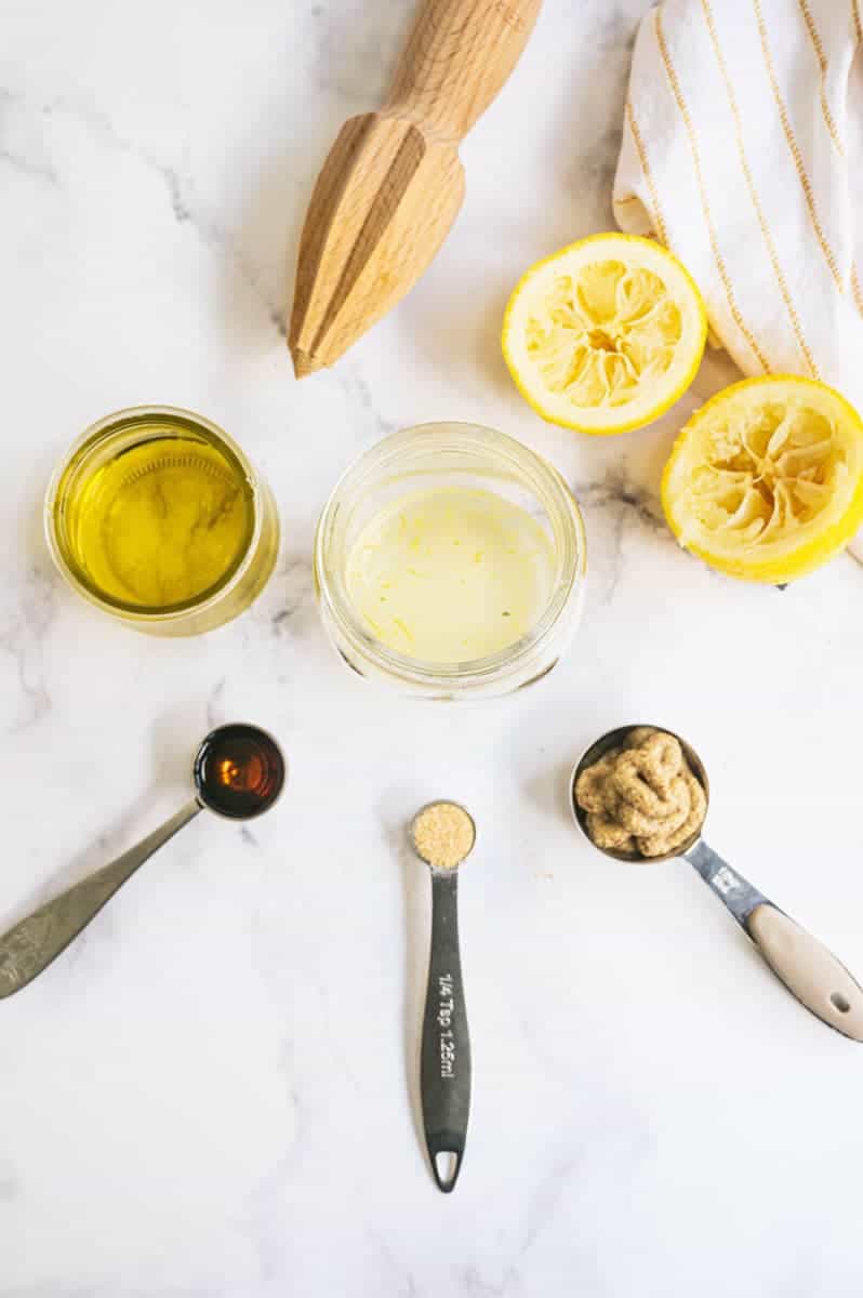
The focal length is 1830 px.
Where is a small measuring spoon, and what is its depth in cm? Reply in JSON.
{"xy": [446, 1018], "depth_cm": 54.9}
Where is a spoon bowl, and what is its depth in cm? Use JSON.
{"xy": [616, 742], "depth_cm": 55.1}
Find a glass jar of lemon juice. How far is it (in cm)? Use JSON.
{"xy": [449, 564], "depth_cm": 54.6}
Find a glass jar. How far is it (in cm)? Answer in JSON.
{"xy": [452, 469], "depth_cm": 54.6}
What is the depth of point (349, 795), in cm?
55.9
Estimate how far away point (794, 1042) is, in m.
0.56
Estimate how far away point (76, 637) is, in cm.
56.1
